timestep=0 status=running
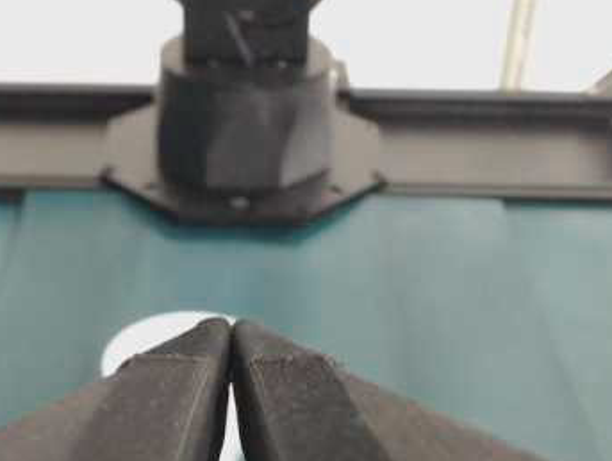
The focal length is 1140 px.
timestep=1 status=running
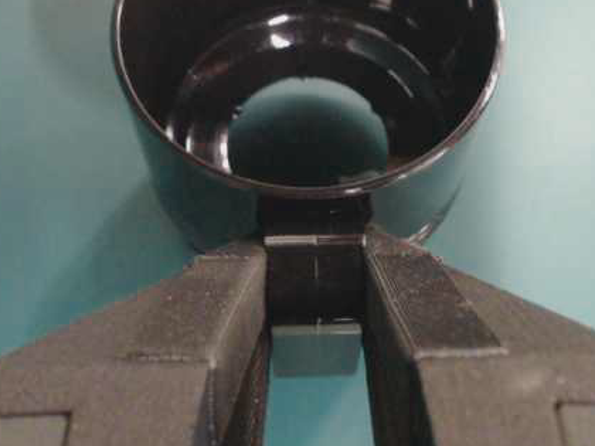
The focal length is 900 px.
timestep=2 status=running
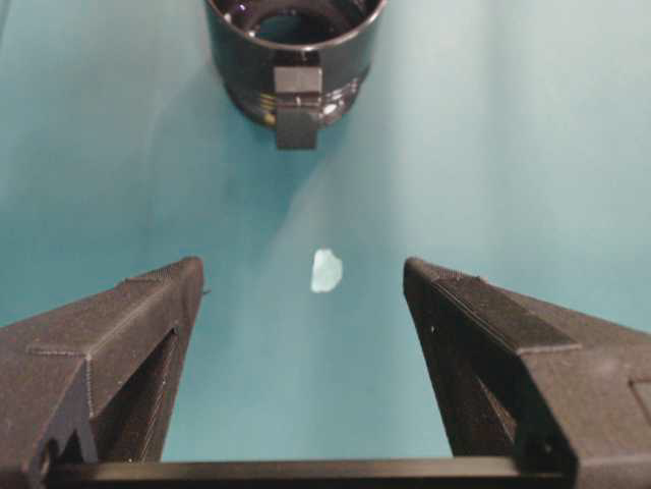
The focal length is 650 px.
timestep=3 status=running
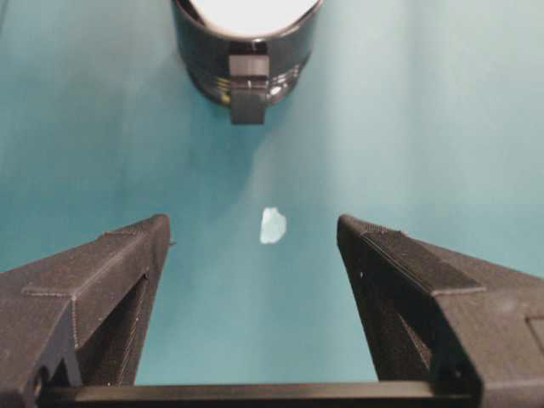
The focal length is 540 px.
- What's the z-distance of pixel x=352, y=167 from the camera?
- 27.7 centimeters
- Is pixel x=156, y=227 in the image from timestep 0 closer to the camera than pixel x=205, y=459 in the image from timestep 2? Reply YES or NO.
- NO
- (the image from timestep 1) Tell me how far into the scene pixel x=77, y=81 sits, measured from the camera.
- 22.6 centimeters
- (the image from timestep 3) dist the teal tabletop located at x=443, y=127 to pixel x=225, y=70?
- 12.4 centimeters
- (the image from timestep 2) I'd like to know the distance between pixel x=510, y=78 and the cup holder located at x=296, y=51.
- 12.9 centimeters
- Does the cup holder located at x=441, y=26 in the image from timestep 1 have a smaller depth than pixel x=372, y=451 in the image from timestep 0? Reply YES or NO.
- NO
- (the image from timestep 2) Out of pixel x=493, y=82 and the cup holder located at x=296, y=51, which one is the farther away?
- pixel x=493, y=82
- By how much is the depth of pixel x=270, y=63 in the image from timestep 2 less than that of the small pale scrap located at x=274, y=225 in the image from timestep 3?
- 3.9 centimeters
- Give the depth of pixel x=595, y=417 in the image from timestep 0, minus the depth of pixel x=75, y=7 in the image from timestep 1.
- 36.5 centimeters
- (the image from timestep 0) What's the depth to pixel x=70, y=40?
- 109.7 centimeters
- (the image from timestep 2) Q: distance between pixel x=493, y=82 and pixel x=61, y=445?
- 26.3 centimeters
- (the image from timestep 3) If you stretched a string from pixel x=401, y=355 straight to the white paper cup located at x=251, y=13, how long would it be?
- 14.9 centimeters
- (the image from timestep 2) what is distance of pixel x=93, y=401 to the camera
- 9.6 centimeters
